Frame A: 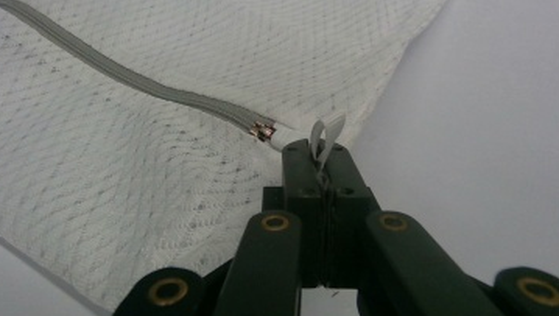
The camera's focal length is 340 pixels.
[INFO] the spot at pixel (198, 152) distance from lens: 143 mm
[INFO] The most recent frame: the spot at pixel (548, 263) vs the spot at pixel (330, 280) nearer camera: the spot at pixel (330, 280)
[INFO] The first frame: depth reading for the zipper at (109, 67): 169 mm
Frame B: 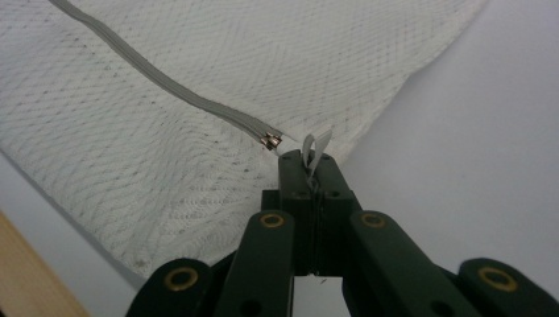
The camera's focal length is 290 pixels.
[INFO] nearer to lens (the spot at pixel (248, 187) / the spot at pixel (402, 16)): the spot at pixel (248, 187)
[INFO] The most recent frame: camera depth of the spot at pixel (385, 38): 204 mm
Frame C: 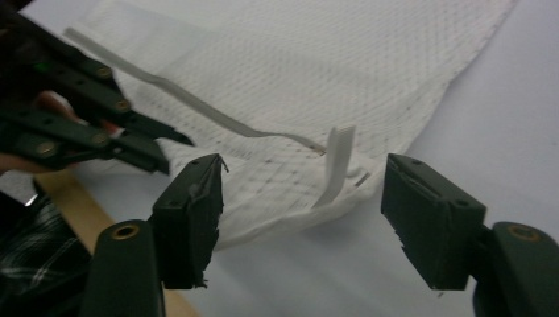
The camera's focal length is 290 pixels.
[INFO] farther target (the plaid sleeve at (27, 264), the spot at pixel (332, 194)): the plaid sleeve at (27, 264)
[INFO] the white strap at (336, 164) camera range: 125 mm
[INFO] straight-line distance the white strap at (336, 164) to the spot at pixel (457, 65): 118 mm
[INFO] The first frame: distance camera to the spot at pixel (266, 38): 182 mm
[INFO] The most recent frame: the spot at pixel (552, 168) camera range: 142 mm
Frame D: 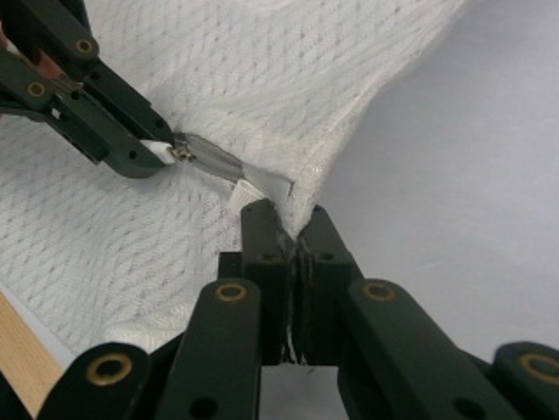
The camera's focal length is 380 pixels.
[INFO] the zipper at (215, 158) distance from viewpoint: 137 mm
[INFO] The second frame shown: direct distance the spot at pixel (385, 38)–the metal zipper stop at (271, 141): 119 mm
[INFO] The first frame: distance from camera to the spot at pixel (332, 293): 135 mm
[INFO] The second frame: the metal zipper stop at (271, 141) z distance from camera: 159 mm
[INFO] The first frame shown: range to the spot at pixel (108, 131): 152 mm
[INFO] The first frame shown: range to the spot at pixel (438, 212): 151 mm
